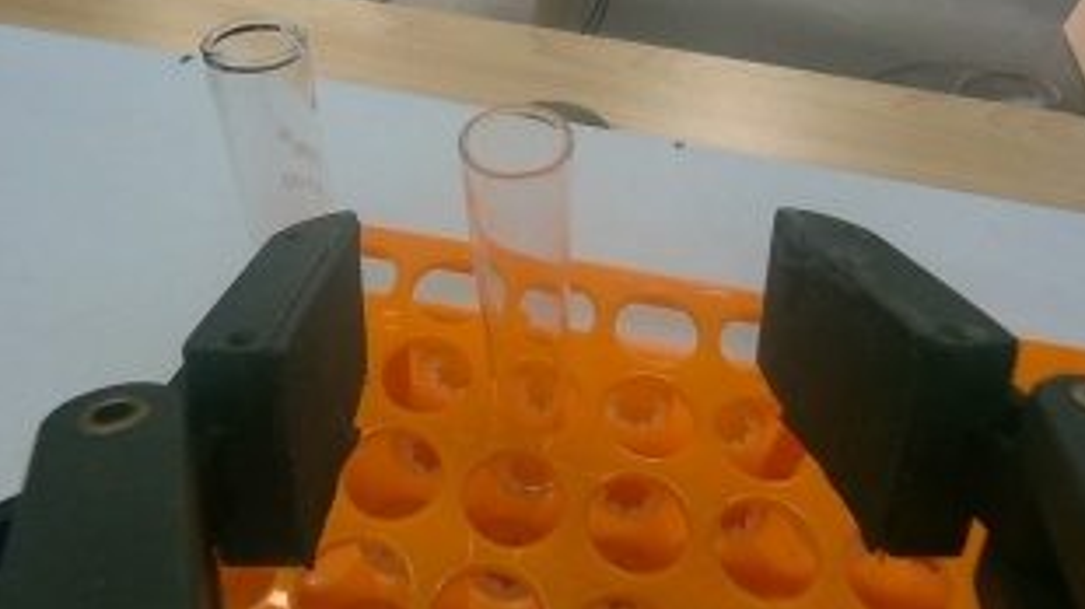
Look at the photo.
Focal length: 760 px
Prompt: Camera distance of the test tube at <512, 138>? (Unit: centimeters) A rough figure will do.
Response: 10 centimeters

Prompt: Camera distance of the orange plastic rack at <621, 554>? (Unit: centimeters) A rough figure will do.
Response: 13 centimeters

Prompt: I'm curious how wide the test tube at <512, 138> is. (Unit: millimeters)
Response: 14 millimeters

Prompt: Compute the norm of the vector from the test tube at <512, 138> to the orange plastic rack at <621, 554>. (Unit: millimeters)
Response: 77 millimeters

